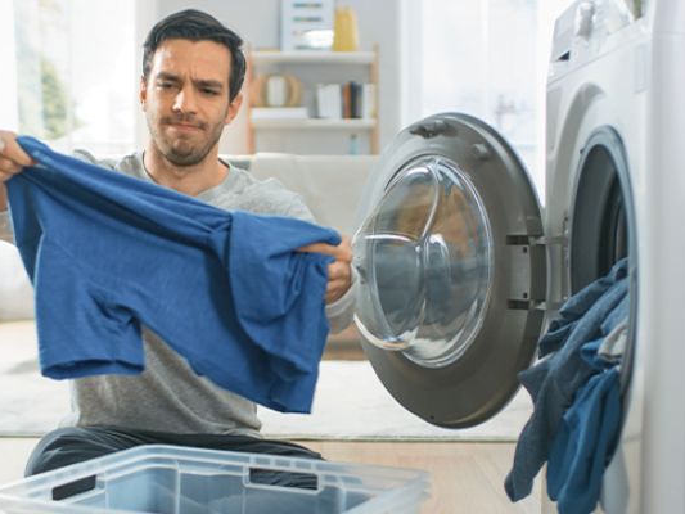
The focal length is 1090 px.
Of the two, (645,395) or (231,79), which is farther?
(231,79)

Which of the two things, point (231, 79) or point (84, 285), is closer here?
point (84, 285)

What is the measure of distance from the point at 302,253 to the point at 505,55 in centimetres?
436

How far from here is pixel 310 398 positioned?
119cm

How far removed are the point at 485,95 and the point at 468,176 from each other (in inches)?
157

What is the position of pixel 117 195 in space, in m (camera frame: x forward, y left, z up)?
(1.15, 0.24, 0.06)

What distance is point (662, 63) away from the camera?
39.0 inches

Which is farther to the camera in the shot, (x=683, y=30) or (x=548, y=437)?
(x=548, y=437)

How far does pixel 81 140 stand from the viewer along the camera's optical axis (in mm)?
5200

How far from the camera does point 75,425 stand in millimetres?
1609

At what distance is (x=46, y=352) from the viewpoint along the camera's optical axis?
42.8 inches

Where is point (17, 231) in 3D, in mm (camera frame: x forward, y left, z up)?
(1196, 356, 27)

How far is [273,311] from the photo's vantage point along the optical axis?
1165 millimetres

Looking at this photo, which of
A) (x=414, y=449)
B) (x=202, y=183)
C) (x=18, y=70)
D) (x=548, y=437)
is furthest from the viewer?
(x=18, y=70)

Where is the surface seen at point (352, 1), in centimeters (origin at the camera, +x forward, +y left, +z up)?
(587, -6, 138)

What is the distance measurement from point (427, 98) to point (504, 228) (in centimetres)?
432

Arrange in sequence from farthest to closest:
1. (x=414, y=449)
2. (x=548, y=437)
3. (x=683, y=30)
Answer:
(x=414, y=449), (x=548, y=437), (x=683, y=30)

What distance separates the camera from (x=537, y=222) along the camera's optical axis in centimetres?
145

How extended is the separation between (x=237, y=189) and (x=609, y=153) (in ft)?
2.18

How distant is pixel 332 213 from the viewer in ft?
12.5

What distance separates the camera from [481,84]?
17.9ft

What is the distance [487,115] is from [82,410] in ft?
13.5

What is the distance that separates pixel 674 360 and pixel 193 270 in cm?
52
